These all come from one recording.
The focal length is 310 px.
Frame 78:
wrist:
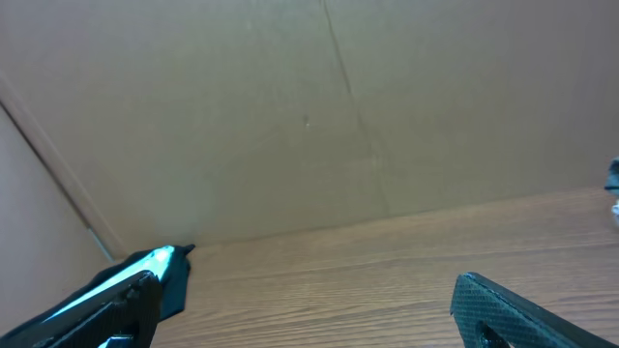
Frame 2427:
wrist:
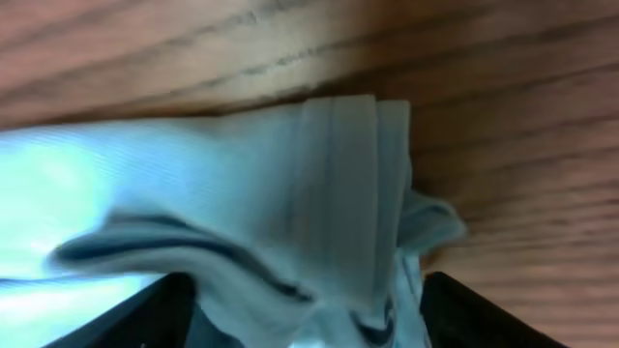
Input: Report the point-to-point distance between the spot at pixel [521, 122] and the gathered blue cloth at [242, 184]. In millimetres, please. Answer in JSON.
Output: {"answer_mm": 71}
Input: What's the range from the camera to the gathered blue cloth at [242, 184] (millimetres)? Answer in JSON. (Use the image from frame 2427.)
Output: {"answer_mm": 78}
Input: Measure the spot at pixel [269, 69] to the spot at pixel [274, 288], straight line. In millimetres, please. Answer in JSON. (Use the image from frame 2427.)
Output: {"answer_mm": 58}
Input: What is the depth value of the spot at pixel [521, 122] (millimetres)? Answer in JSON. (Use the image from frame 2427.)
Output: {"answer_mm": 77}
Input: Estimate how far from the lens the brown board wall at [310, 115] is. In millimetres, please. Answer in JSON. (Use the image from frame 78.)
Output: {"answer_mm": 610}
